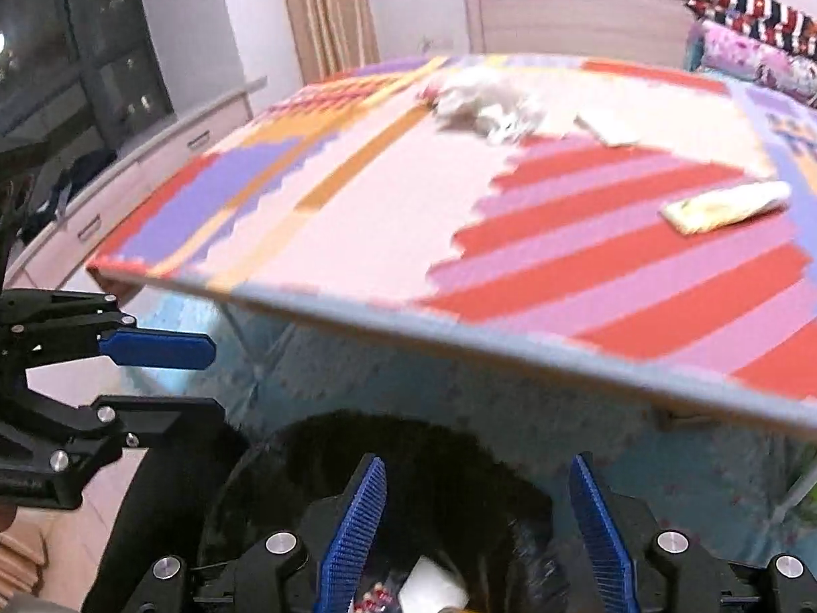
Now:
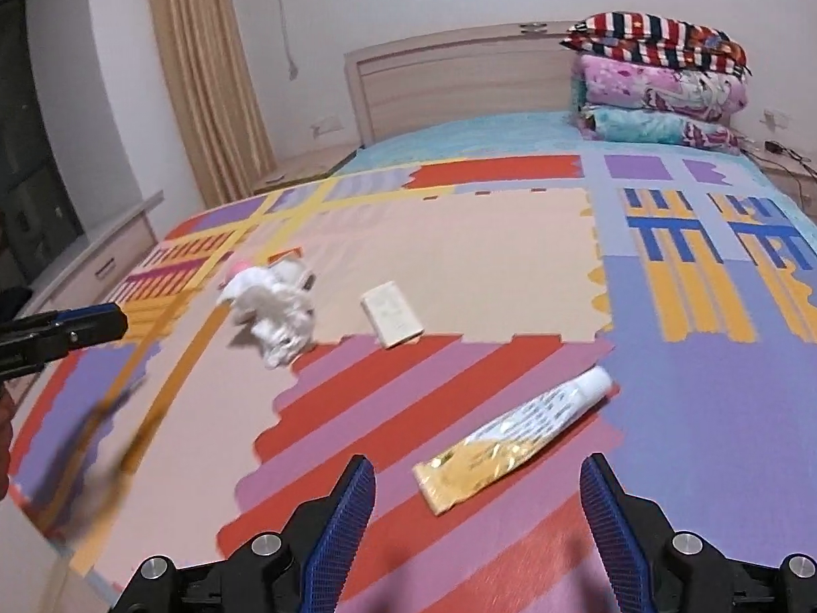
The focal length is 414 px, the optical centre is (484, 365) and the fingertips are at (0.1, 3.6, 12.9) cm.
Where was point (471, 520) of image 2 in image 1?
[707, 246]
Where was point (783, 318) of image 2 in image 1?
out of view
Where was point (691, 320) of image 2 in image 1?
out of view
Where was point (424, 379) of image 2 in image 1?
[648, 166]
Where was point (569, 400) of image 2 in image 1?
[767, 192]
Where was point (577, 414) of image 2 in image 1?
[770, 205]
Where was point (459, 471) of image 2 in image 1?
[697, 212]
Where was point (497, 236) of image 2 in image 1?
[676, 110]
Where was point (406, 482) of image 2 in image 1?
[650, 215]
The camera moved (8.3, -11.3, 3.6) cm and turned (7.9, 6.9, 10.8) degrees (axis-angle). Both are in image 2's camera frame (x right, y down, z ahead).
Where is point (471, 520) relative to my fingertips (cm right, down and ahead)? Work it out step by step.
Same point in image 1: (707, 246)
Lens distortion: too large to triangulate
Depth by eye ~ 15.6 cm
Right of the camera ~ -0.5 cm
Down from the camera ~ 6.1 cm
Offset = (right, down, depth) - fingertips = (-0.5, 6.1, 15.6) - (0.1, 3.6, 12.9) = (-0.6, 2.5, 2.7) cm
Between the fingers? no
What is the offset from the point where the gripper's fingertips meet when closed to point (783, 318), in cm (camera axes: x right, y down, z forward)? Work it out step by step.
Same point in image 1: out of view, so can't triangulate
Depth by eye ~ 20.3 cm
Right of the camera ~ 18.3 cm
Down from the camera ~ -2.8 cm
Offset = (right, down, depth) - fingertips = (18.3, -2.8, 20.3) - (0.1, 3.6, 12.9) = (18.2, -6.4, 7.4) cm
Between the fingers? no
